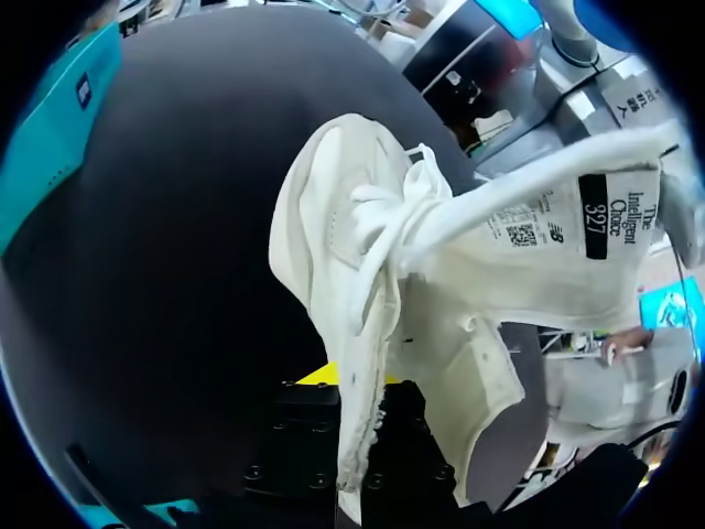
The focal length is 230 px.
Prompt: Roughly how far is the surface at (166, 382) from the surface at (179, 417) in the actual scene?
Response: roughly 3.4 centimeters

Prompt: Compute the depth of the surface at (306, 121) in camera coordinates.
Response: roughly 25.9 centimeters

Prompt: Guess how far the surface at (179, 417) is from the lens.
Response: roughly 13.4 centimeters

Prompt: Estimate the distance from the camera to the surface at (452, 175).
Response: roughly 35.7 centimeters

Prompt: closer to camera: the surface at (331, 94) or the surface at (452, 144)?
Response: the surface at (331, 94)

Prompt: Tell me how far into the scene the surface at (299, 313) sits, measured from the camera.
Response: roughly 20.6 centimeters

